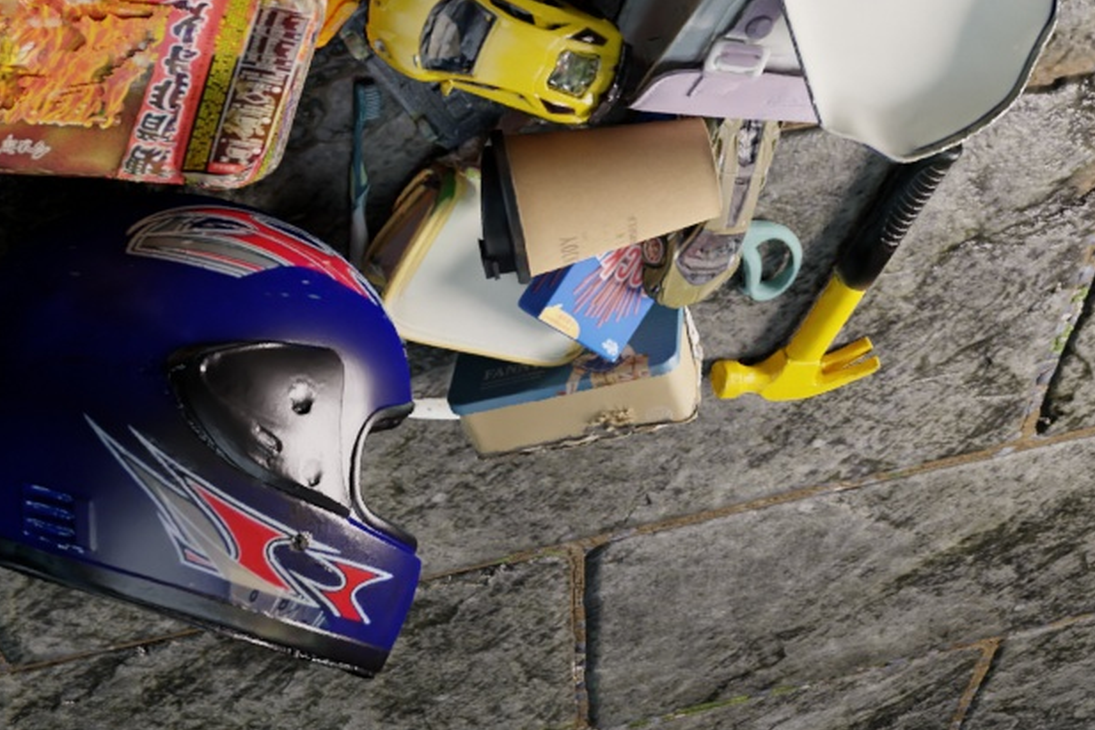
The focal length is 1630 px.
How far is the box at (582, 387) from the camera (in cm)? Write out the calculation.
Opposite edges: (449, 408), (702, 358)
Real size across the view ≈ 18.1 cm
Apparent size = √((702 - 449)² + (408 - 358)²) = 258 px
Distance = focal length × real size / apparent size = 1630 × 18.1 / 258 = 114.4 cm
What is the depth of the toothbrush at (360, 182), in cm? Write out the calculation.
Opposite edges: (367, 80), (356, 263)
Real size across the view ≈ 11.5 cm
Apparent size = √((367 - 356)² + (263 - 80)²) = 183 px
Distance = focal length × real size / apparent size = 1630 × 11.5 / 183 = 102.4 cm
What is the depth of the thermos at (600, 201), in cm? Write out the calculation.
Opposite edges: (481, 211), (720, 188)
Real size across the view ≈ 14.1 cm
Apparent size = √((720 - 481)² + (211 - 188)²) = 240 px
Distance = focal length × real size / apparent size = 1630 × 14.1 / 240 = 95.8 cm
